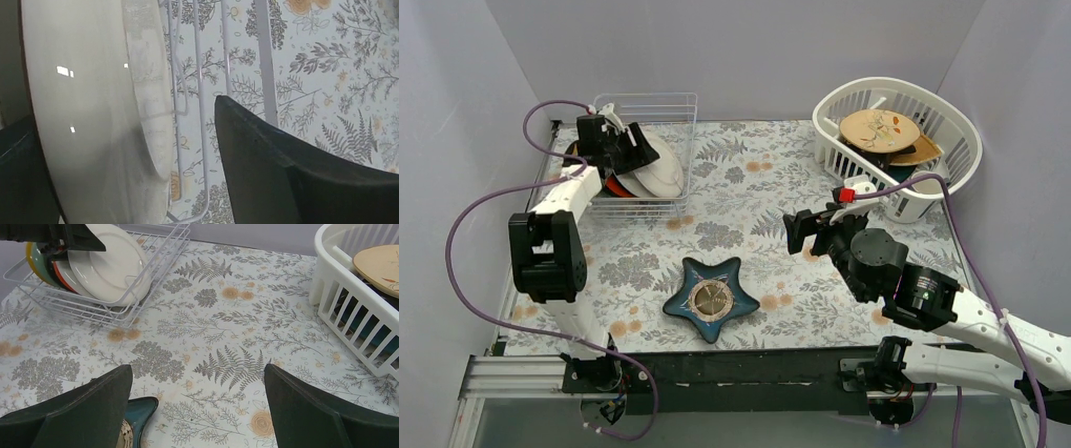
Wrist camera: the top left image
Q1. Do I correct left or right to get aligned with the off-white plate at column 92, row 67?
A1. left

